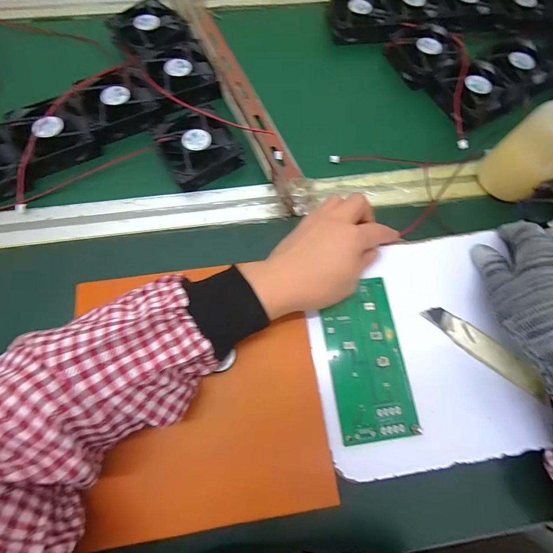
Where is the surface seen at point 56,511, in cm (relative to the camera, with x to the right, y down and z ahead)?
(-13.5, 14.3, 21.3)

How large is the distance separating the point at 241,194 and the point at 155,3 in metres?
0.309

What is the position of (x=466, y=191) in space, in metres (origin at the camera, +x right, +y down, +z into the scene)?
(0.215, -0.098, 0.373)

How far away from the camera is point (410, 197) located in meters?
0.367

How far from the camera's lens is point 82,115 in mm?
375

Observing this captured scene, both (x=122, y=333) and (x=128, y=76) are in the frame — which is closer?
(x=122, y=333)

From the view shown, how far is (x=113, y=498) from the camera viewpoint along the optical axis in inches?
9.65

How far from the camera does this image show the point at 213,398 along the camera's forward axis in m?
0.280

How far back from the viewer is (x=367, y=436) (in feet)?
0.915

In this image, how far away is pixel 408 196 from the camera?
0.368 meters

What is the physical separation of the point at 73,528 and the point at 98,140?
361 millimetres

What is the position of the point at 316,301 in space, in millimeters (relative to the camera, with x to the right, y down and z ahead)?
(32, 19, 266)

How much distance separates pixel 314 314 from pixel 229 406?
10.7cm

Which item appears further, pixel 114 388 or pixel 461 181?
pixel 461 181

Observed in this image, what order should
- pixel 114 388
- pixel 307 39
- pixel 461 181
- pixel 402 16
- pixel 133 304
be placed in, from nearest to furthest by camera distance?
pixel 114 388
pixel 133 304
pixel 461 181
pixel 402 16
pixel 307 39

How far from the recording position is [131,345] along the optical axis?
219 millimetres

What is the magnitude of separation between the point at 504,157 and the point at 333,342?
0.872 feet

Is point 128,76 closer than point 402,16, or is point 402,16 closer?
point 128,76

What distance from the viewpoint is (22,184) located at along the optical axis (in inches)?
13.37

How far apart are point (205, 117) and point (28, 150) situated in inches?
7.39

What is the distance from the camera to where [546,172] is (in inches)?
12.74

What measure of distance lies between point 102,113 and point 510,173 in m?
0.448

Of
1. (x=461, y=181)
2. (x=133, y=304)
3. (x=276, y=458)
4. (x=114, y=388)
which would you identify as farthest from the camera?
(x=461, y=181)
